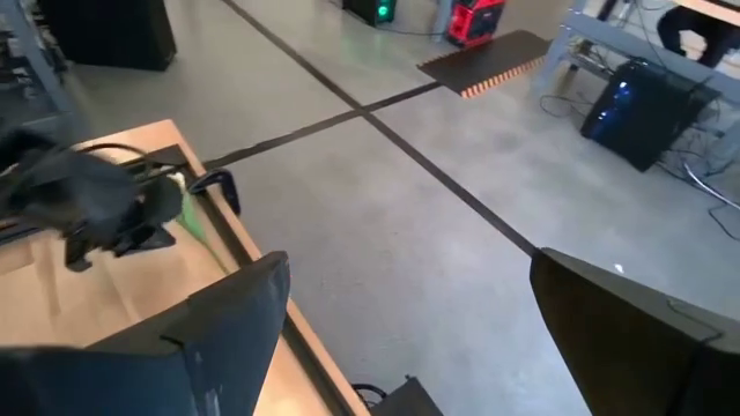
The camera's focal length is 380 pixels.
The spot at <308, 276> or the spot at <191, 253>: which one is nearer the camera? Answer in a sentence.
Between the spot at <191, 253> and the spot at <308, 276>, the nearer to the camera turns out to be the spot at <191, 253>.
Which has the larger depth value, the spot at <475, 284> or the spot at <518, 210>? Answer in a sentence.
Between the spot at <475, 284> and the spot at <518, 210>, the greater distance from the camera belongs to the spot at <518, 210>.
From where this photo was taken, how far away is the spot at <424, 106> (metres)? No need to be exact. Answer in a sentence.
Judging by eye, the spot at <424, 106> is 2.4 m from the camera.
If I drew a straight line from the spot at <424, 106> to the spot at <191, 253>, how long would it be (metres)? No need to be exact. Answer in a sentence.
The Euclidean distance from the spot at <424, 106> to the spot at <191, 253> measures 2.1 m.
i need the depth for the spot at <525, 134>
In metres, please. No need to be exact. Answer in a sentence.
The range from the camera to the spot at <525, 134> is 2.3 m.
